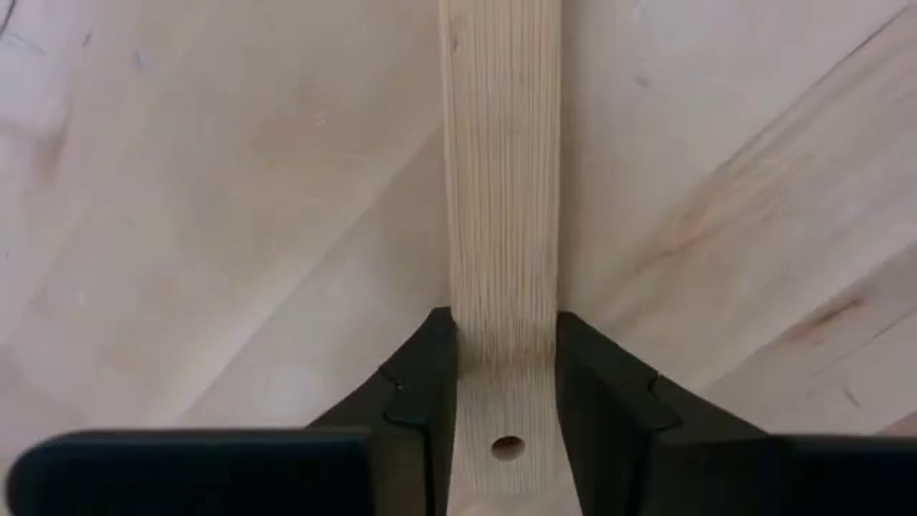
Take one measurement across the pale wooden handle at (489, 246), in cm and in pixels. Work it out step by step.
True size: about 2.1 cm
Opposite edges: (450, 246), (556, 246)
Size in the image = 556 - 450 = 106 px
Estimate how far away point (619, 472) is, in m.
0.068
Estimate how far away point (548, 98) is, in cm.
8.6
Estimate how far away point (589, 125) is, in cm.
9.4
